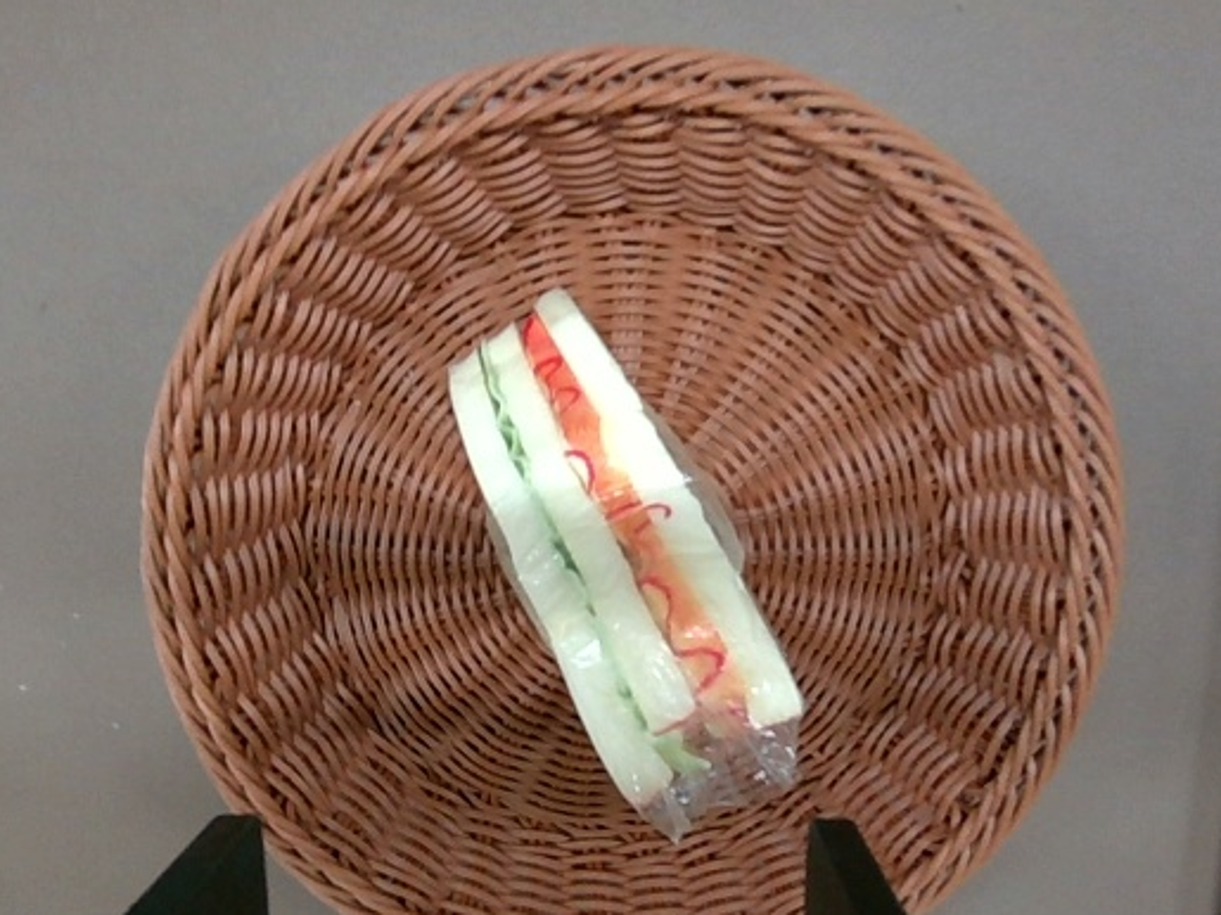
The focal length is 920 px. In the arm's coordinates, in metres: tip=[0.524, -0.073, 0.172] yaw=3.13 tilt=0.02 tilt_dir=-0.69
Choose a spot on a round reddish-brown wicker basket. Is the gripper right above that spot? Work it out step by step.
Round reddish-brown wicker basket: pixel (819, 299)
Going straight down, the gripper lands at: (581, 610)
Offset right in the image: about 0.080 m
Offset up in the image: about 0.107 m
Image right, in the arm's axes = (cos(yaw), sin(yaw)) = (cos(3.13), sin(3.13)) = (-1.000, 0.012)
Image up, in the arm's axes = (-sin(yaw), cos(yaw)) = (-0.012, -1.000)
Move = offset right * image right + offset up * image up = 0.080 * (-1.000, 0.012) + 0.107 * (-0.012, -1.000) = (-0.081, -0.106) m
Target = tip + move = (0.524, -0.073) + (-0.081, -0.106) = (0.443, -0.179) m
Length of the move = sqrt((-0.081)^2 + (-0.106)^2) = 0.133 m
Lined up (within 0.02 m)? 0.133 >= 0.02, so no
